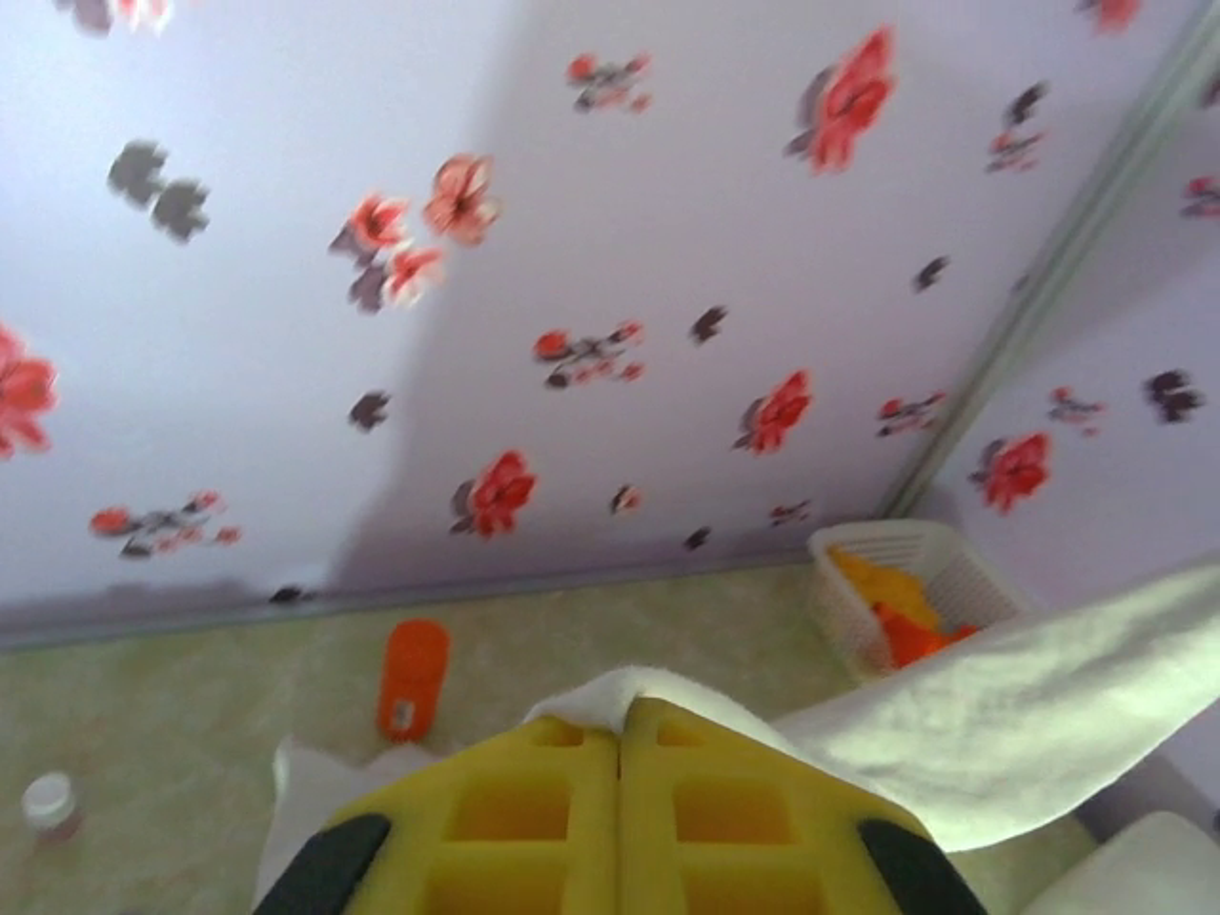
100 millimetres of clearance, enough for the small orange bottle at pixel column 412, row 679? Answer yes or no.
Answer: yes
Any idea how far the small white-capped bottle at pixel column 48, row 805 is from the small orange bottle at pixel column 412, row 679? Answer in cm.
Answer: 25.0 centimetres
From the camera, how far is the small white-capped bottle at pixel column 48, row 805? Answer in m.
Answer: 0.505 metres
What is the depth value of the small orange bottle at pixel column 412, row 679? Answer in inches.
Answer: 23.9 inches
